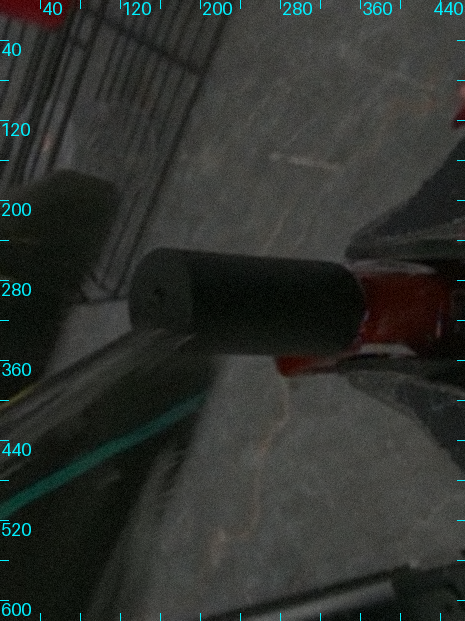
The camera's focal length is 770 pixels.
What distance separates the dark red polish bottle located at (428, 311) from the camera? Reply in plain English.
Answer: Maybe 12.6 centimetres.
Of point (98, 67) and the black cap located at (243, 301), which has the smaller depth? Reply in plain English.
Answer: The black cap located at (243, 301), by the look of it.
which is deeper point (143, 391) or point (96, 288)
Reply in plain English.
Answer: Point (96, 288), it's more distant.
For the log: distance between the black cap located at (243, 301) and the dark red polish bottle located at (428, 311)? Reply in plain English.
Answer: ~3.7 centimetres
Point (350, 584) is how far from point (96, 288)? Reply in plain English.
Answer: ~34.9 centimetres
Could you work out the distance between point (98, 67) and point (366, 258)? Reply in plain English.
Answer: Roughly 61.8 centimetres.
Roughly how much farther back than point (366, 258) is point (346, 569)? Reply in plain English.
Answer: By about 47.4 centimetres.
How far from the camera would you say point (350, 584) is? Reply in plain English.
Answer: Close to 60.7 centimetres.
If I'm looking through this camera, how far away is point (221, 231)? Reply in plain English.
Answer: 64.2 centimetres from the camera.
